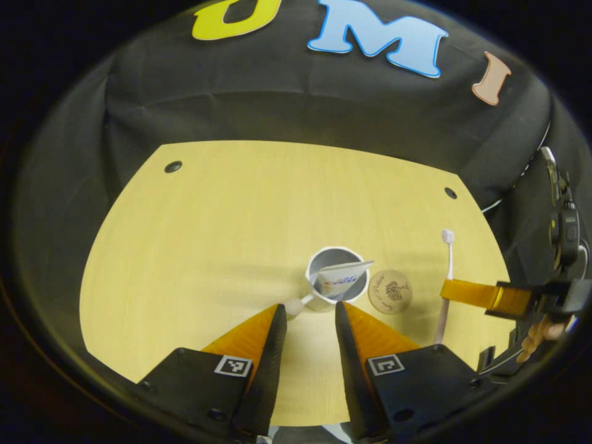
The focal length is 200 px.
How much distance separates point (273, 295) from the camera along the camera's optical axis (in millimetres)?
248

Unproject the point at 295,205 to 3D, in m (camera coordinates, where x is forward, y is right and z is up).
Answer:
(0.361, -0.002, 0.035)

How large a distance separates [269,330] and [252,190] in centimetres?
31.3

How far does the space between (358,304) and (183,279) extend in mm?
260

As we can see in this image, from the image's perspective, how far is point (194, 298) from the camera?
232mm

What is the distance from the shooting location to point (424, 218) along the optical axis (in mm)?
383

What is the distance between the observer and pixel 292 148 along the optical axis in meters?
0.499

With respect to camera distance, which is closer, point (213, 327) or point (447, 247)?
point (213, 327)

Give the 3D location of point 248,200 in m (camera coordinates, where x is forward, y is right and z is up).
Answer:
(0.356, -0.089, 0.045)

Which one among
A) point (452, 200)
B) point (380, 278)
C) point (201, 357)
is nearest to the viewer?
point (201, 357)

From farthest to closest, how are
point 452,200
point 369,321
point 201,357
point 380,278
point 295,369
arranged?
point 452,200 > point 380,278 > point 295,369 > point 369,321 > point 201,357

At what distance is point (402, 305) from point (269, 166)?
0.414 m

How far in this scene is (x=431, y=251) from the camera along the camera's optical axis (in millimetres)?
322

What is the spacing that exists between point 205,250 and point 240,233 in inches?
2.51

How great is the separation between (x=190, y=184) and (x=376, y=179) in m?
0.434

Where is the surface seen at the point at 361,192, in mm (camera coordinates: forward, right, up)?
(412, 143, 75)

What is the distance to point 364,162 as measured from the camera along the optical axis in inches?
19.76

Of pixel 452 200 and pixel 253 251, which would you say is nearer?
pixel 253 251

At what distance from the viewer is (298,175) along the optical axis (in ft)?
1.386

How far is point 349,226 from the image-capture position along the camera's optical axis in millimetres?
343

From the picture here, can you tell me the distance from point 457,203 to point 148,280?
78.1cm

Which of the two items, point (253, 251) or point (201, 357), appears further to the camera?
point (253, 251)

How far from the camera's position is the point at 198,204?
1.105ft
